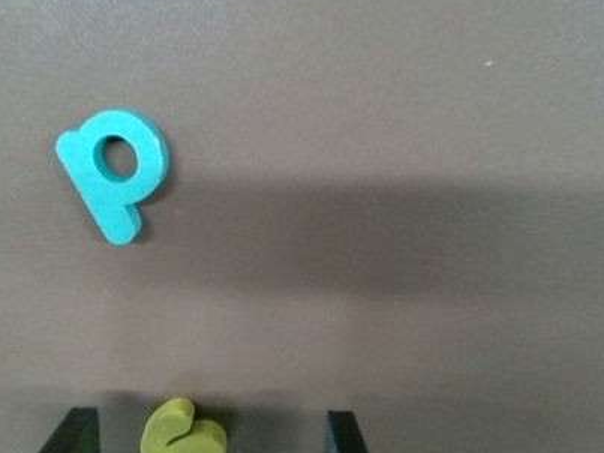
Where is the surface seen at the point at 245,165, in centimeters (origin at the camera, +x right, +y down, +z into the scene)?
(-1.5, -1.6, 15.3)

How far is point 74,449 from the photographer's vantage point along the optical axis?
13.2 cm

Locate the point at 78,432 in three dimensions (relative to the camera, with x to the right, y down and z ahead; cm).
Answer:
(-5.4, 5.0, 13.6)

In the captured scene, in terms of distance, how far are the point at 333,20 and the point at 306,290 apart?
7.1cm

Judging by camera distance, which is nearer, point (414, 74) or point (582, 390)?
point (414, 74)

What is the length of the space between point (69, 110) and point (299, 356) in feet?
0.301

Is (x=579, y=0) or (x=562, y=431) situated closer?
(x=579, y=0)

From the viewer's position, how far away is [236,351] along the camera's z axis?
0.539 feet

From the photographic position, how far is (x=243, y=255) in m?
0.158

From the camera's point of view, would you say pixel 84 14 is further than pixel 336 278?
No

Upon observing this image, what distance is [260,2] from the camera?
14.4cm

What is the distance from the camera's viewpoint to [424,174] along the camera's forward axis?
0.516ft

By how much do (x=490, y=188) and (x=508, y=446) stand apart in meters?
0.078

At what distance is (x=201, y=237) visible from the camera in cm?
15.6

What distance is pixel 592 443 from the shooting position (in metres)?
0.179

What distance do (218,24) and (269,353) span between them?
0.090 metres

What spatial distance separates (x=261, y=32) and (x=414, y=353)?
0.098 metres

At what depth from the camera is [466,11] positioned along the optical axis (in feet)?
0.489

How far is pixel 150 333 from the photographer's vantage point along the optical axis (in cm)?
16.1

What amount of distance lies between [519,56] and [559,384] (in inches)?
3.70

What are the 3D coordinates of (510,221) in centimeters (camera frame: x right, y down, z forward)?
(5.6, -0.1, 16.2)
